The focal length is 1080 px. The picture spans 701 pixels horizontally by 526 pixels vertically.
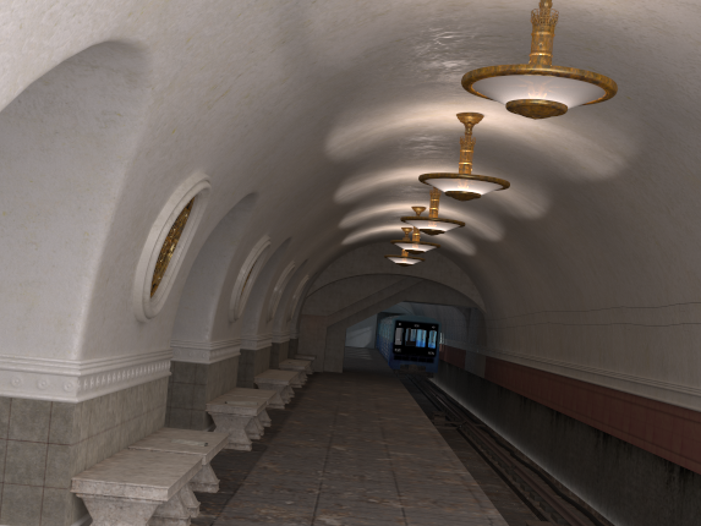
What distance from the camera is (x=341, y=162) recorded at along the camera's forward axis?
536 inches

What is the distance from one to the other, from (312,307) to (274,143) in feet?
73.2

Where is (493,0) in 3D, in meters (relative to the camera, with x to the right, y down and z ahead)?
(1.02, -1.87, 7.81)

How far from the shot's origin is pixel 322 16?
23.1 ft

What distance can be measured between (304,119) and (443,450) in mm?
6283

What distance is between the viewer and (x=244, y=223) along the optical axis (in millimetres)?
12082

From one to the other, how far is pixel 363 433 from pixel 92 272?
9676 mm

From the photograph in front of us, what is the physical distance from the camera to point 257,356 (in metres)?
19.0

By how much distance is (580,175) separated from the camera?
13.2 m

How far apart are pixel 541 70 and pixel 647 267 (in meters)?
7.34

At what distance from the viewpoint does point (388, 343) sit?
4977 cm

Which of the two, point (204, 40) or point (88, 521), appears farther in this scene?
point (88, 521)

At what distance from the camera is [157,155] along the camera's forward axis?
6779mm

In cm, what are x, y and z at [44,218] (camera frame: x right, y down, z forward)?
(-184, -27, 651)

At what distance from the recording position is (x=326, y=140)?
1148 centimetres

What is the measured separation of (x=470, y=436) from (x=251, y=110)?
810 inches

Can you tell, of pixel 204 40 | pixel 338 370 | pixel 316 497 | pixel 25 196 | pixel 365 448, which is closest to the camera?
pixel 204 40

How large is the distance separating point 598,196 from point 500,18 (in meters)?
5.56

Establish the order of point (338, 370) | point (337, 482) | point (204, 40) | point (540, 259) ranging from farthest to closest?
point (338, 370), point (540, 259), point (337, 482), point (204, 40)

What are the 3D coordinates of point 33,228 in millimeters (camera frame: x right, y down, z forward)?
(-1912, -209, 6532)

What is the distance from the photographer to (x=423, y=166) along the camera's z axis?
16.2m

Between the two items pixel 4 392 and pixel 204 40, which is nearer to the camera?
pixel 204 40
